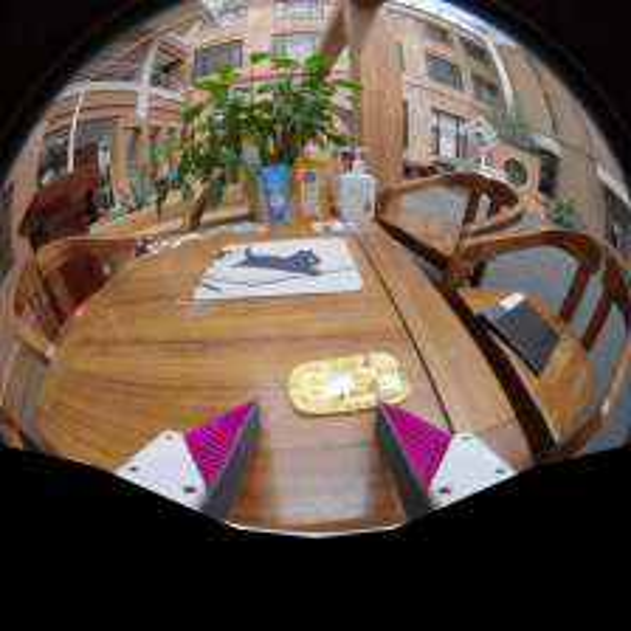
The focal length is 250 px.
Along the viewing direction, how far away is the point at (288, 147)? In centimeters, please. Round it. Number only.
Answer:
86
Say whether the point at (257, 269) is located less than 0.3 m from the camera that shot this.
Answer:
nope
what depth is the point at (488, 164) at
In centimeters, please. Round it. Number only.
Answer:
424
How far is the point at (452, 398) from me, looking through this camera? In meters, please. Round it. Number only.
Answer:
0.20
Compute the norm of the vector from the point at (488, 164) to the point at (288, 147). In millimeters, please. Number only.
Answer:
6603
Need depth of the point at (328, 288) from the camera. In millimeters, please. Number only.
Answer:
353
